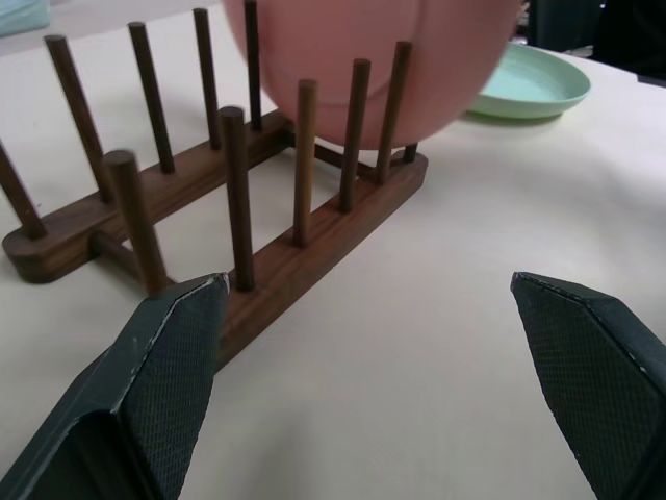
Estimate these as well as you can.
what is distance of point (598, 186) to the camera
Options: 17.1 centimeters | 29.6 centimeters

29.6 centimeters

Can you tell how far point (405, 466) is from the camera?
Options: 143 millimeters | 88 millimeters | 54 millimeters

143 millimeters

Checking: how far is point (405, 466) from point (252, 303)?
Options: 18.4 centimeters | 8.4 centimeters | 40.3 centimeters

8.4 centimeters

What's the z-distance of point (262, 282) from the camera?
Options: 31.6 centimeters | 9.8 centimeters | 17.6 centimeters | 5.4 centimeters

17.6 centimeters

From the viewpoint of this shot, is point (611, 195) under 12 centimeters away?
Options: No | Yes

No

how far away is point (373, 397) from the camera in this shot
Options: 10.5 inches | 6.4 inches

6.4 inches

